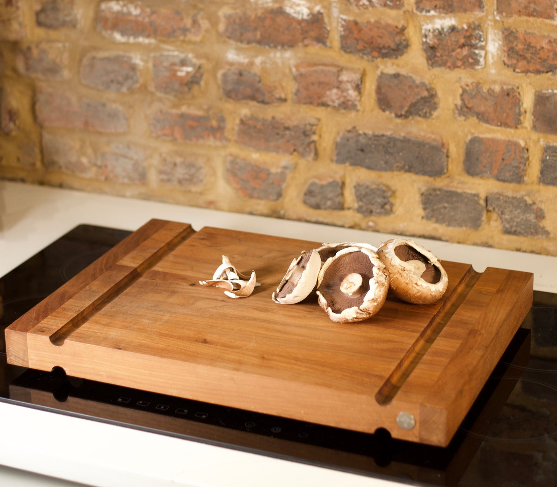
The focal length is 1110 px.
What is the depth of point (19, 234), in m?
2.00
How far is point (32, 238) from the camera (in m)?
1.98
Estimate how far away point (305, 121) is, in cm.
194.2
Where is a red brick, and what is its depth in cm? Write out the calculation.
Position in the image: (390, 153)
Endpoints: (336, 146), (446, 161)
Size in the image = sqrt((446 - 336)**2 + (161 - 146)**2) = 111 px
Physical size ~ 19.1 cm
Depth = focal length * physical size / size in the image = 1110 * 19.1 / 111 = 191.0 cm
